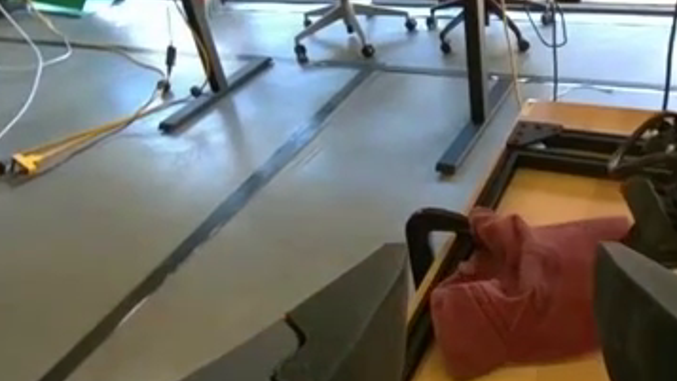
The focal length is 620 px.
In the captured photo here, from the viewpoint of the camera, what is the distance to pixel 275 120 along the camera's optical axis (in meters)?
2.921

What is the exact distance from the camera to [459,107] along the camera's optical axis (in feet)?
8.906

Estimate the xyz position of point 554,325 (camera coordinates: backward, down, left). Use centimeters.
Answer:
(-50.1, 11.4, -18.3)

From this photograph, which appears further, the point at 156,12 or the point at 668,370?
the point at 156,12

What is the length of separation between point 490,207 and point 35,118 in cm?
316.9

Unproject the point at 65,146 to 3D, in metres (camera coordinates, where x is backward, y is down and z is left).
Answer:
(-3.027, -0.204, 1.210)

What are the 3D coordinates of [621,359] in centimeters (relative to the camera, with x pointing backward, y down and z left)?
(-8.7, 2.6, -4.2)

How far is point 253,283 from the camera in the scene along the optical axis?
2019mm

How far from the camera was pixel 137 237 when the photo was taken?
7.717ft

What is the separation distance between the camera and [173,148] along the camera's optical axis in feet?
9.377

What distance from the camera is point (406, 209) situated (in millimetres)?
2173

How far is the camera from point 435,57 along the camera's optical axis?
3189 millimetres

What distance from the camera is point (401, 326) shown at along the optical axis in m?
0.091

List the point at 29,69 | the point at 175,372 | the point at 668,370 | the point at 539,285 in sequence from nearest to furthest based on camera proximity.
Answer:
the point at 668,370 < the point at 539,285 < the point at 175,372 < the point at 29,69

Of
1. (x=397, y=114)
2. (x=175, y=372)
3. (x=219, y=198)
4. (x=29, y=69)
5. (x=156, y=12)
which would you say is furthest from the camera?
(x=156, y=12)

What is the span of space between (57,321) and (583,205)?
1.821 metres

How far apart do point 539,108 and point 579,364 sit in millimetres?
443

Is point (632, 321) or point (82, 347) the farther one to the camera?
point (82, 347)

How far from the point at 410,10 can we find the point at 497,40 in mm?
686

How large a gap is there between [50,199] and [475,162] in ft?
5.571

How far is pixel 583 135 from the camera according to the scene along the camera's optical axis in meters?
0.743

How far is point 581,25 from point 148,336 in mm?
2574

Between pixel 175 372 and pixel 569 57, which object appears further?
pixel 569 57
